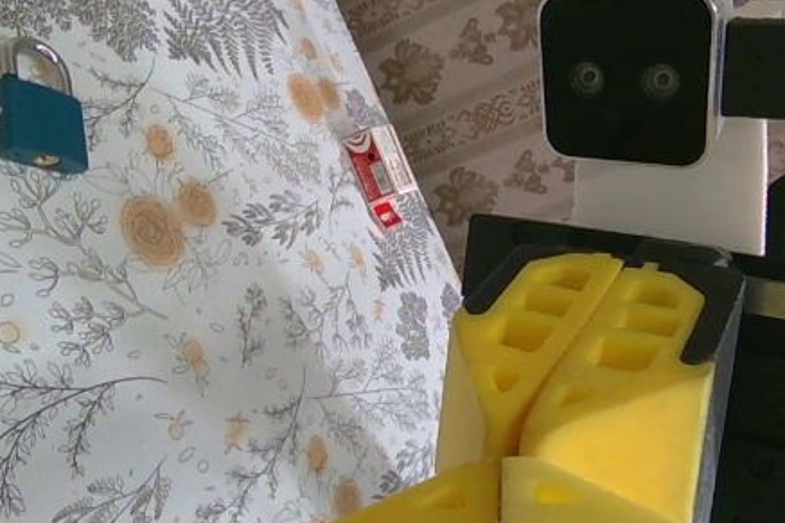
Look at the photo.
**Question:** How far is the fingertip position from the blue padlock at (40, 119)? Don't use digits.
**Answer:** Twelve inches

